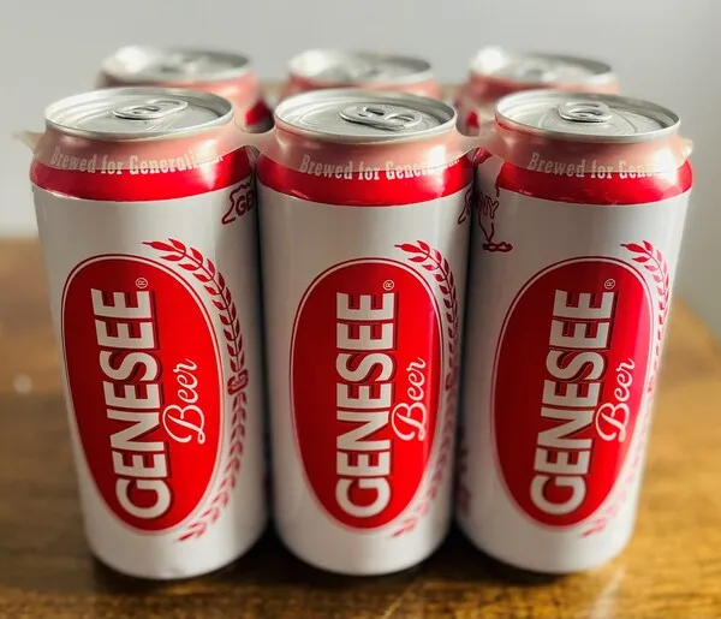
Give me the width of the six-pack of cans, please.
Roughly 192 mm
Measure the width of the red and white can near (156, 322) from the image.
Roughly 61 mm
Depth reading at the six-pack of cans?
Roughly 409 mm
